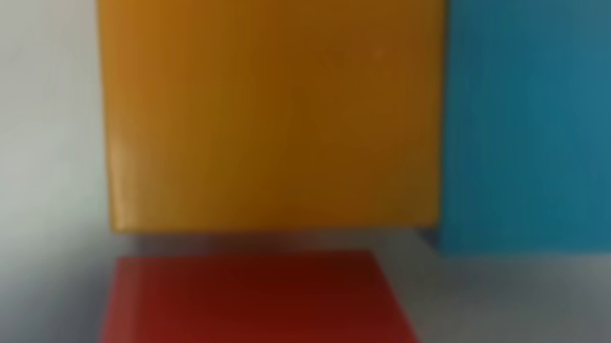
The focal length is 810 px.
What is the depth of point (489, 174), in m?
0.102
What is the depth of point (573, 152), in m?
0.102
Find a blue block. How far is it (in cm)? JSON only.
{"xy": [548, 33], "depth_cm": 10.0}
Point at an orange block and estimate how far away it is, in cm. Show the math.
Pixel: (274, 38)
Endpoints: (103, 71), (442, 71)
Apparent size = 442 - 103 = 339 px
Physical size ~ 4.1 cm
Depth = focal length * physical size / apparent size = 810 * 4.1 / 339 = 9.8 cm
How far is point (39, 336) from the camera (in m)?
0.140
